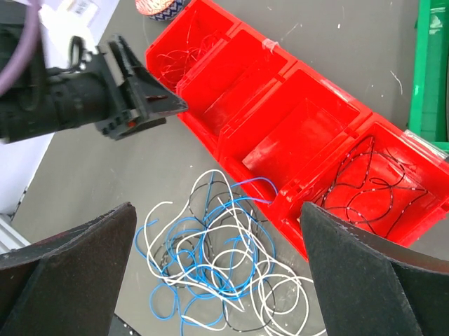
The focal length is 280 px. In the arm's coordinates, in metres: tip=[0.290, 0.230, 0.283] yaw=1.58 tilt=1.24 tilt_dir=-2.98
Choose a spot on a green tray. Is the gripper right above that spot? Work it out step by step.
Green tray: pixel (428, 122)
Going straight down, the gripper lands at: (290, 240)
Error right in the picture ≈ 0.185 m
Error up in the picture ≈ 0.146 m
Picture right, in the arm's axes = (cos(yaw), sin(yaw)) = (cos(1.58), sin(1.58)) = (-0.009, 1.000)
Picture up, in the arm's axes = (-sin(yaw), cos(yaw)) = (-1.000, -0.009)
Move = error right × picture right + error up × picture up = 0.185 × (-0.009, 1.000) + 0.146 × (-1.000, -0.009) = (-0.148, 0.184) m
Goal = tip + move = (0.290, 0.230) + (-0.148, 0.184) = (0.142, 0.414) m
Length of the move = √((-0.148)² + 0.184²) = 0.236 m
Lined up (within 0.02 m)? 0.236 ≥ 0.02, so no
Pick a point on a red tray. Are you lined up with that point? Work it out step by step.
Red tray: pixel (269, 117)
Going straight down, the gripper lands at: (290, 240)
Error right in the picture ≈ -0.015 m
Error up in the picture ≈ 0.175 m
Picture right, in the arm's axes = (cos(yaw), sin(yaw)) = (cos(1.58), sin(1.58)) = (-0.009, 1.000)
Picture up, in the arm's axes = (-sin(yaw), cos(yaw)) = (-1.000, -0.009)
Move = error right × picture right + error up × picture up = -0.015 × (-0.009, 1.000) + 0.175 × (-1.000, -0.009) = (-0.175, -0.017) m
Goal = tip + move = (0.290, 0.230) + (-0.175, -0.017) = (0.115, 0.213) m
Length of the move = √((-0.175)² + (-0.017)²) = 0.176 m
Lined up (within 0.02 m)? 0.176 ≥ 0.02, so no
